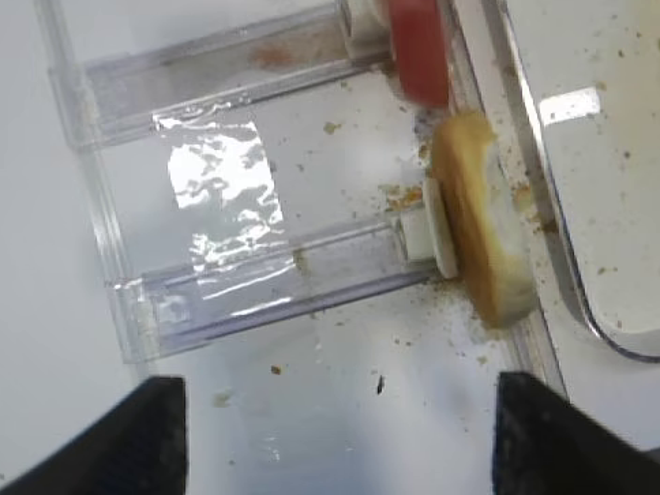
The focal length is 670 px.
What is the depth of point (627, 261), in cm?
29.9
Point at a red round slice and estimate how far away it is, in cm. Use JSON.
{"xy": [413, 15], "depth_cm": 25.0}
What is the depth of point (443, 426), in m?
0.302
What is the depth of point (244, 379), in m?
0.305
